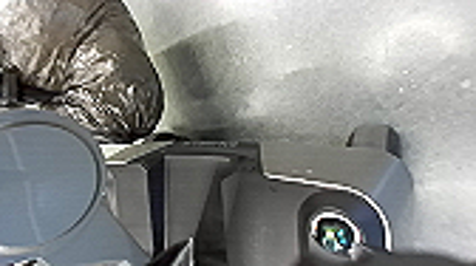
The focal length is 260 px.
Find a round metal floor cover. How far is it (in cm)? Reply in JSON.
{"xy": [52, 165], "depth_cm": 24.7}
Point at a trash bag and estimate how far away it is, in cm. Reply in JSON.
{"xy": [72, 41], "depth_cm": 48.0}
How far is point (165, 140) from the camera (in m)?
0.742
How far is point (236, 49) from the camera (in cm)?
63.3
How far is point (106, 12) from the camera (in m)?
0.487
